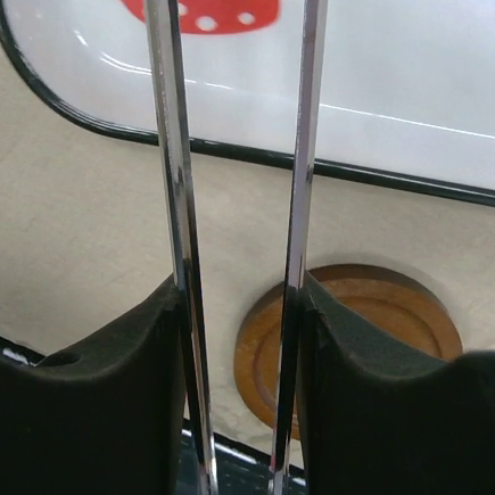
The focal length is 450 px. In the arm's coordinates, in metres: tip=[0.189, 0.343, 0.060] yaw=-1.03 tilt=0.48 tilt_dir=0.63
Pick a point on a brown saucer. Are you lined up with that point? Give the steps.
Brown saucer: at (389, 298)
Where the gripper would land: (246, 218)
Gap right in the image ≈ 0.063 m
Gap up in the image ≈ -0.033 m
Image right, in the arm's axes = (cos(yaw), sin(yaw)) = (cos(-1.03), sin(-1.03)) = (0.515, -0.857)
Image up, in the arm's axes = (-sin(yaw), cos(yaw)) = (0.857, 0.515)
Move = gap right * image right + gap up * image up = 0.063 * (0.515, -0.857) + (-0.033) * (0.857, 0.515) = (0.004, -0.071) m
New position = tip + move = (0.189, 0.343) + (0.004, -0.071) = (0.193, 0.272) m
Distance to move = sqrt(0.004^2 + (-0.071)^2) = 0.071 m
Lined up (within 0.02 m)? 0.071 >= 0.02, so no
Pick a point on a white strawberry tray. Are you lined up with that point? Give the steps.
White strawberry tray: at (462, 71)
Where the gripper would land: (246, 218)
Gap right in the image ≈ 0.078 m
Gap up in the image ≈ 0.062 m
Image right, in the arm's axes = (cos(yaw), sin(yaw)) = (cos(-1.03), sin(-1.03)) = (0.515, -0.857)
Image up, in the arm's axes = (-sin(yaw), cos(yaw)) = (0.857, 0.515)
Move = gap right * image right + gap up * image up = 0.078 * (0.515, -0.857) + 0.062 * (0.857, 0.515) = (0.093, -0.035) m
New position = tip + move = (0.189, 0.343) + (0.093, -0.035) = (0.282, 0.308) m
Distance to move = sqrt(0.093^2 + (-0.035)^2) = 0.099 m
Lined up (within 0.02 m)? 0.099 >= 0.02, so no
